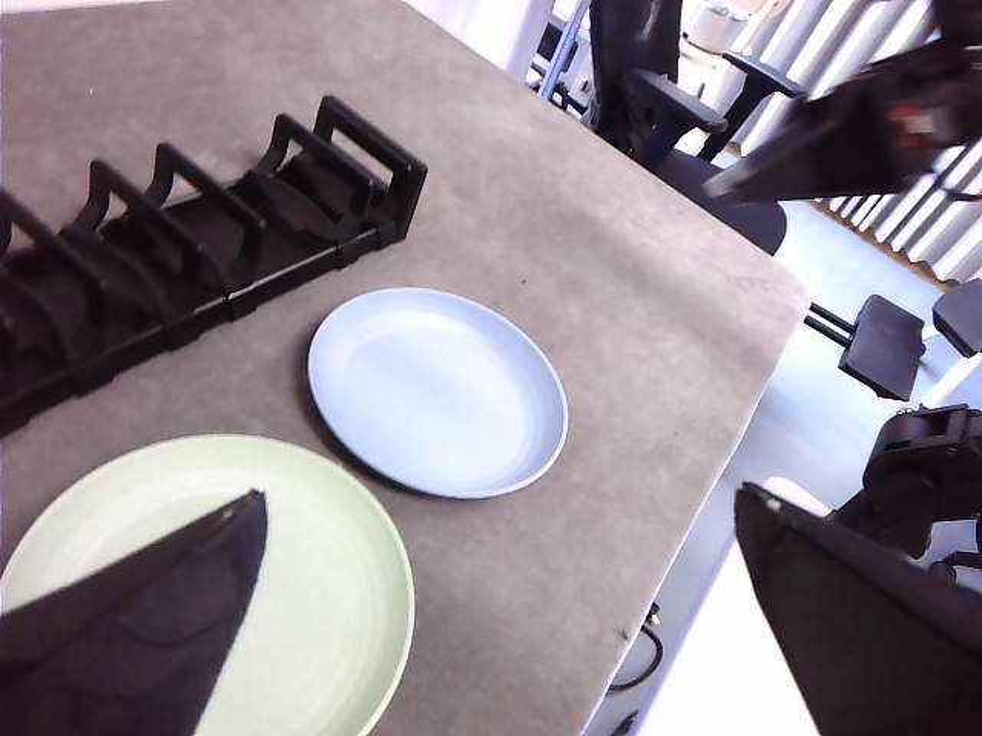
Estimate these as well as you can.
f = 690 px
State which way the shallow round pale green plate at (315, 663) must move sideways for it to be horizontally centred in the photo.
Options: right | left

right

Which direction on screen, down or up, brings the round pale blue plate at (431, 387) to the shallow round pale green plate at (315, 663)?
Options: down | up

down

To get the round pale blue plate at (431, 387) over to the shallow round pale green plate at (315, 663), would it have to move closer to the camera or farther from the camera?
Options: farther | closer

closer

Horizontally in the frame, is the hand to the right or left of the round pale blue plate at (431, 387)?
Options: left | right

right

